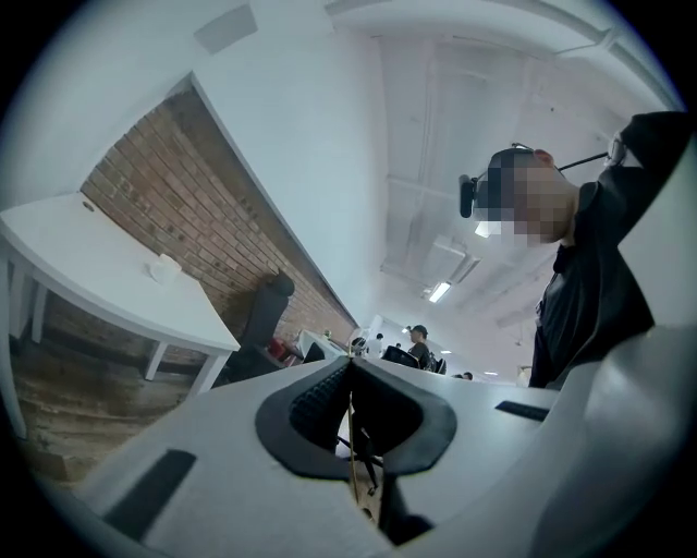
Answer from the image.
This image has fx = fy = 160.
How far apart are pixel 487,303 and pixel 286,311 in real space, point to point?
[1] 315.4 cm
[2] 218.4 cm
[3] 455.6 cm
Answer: 3
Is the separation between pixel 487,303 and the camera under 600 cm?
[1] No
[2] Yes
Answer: 2
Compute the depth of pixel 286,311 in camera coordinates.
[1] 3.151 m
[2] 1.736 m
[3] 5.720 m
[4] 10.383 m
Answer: 2
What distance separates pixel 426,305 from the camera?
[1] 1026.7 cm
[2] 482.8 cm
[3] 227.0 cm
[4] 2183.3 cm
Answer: 2
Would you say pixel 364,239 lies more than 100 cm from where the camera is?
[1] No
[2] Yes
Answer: 2
